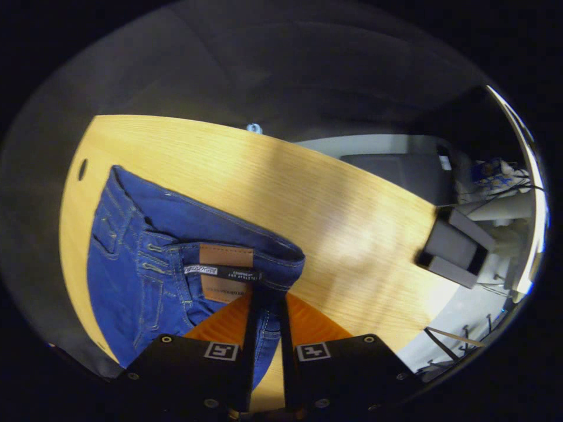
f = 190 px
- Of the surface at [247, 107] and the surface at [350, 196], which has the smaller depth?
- the surface at [350, 196]
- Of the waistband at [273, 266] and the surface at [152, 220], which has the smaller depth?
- the waistband at [273, 266]
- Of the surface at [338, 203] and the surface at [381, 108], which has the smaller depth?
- the surface at [338, 203]
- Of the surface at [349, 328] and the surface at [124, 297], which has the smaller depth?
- the surface at [349, 328]
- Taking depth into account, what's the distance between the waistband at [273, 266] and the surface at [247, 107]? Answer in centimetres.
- 74.8 cm
